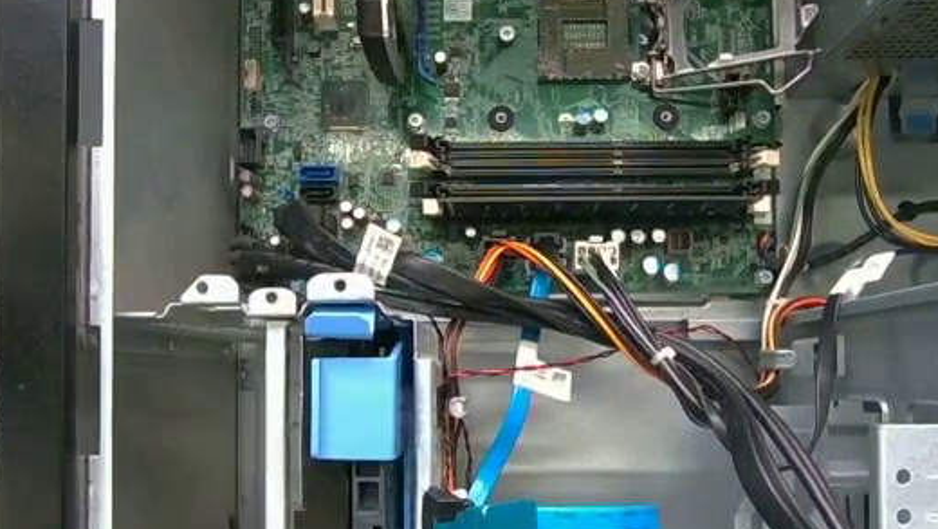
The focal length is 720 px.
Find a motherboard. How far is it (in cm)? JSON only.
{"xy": [462, 83], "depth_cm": 32.9}
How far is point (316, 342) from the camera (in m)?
0.188
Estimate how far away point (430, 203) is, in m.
0.305
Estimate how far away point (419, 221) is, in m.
0.327
